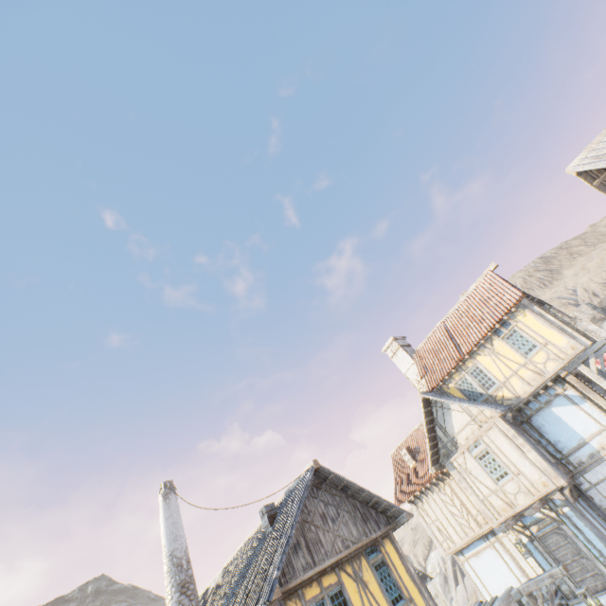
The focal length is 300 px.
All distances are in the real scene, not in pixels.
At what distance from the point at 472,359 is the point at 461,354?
1.69 ft

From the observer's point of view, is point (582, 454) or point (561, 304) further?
point (561, 304)

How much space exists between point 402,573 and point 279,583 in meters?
5.23

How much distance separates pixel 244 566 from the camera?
39.2 ft

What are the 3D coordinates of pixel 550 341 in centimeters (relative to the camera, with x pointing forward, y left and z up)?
(1321, -1080, -167)

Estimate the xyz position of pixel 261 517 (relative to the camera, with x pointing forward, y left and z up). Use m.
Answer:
(12.34, 1.68, -8.74)

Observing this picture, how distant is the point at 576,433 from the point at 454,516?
778 cm

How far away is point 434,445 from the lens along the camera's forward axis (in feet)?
52.6

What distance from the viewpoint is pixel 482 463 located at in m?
14.3

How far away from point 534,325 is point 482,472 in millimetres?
7256

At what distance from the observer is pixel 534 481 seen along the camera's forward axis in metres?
12.6

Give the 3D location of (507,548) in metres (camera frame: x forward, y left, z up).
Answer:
(14.72, -9.96, -11.94)

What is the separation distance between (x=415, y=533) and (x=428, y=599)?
76.8m

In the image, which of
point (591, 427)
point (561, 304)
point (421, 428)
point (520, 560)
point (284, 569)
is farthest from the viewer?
point (561, 304)

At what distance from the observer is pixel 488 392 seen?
14789mm

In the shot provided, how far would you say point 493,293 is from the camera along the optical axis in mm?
15953

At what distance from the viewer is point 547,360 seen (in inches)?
520

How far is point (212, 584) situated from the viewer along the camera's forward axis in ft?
52.7

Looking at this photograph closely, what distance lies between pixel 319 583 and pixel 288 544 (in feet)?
6.12

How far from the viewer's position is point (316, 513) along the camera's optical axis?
1112cm

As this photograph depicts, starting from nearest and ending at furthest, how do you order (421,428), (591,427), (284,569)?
(284,569) → (591,427) → (421,428)

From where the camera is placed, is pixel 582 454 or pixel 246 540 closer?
pixel 582 454

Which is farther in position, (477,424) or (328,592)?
(477,424)
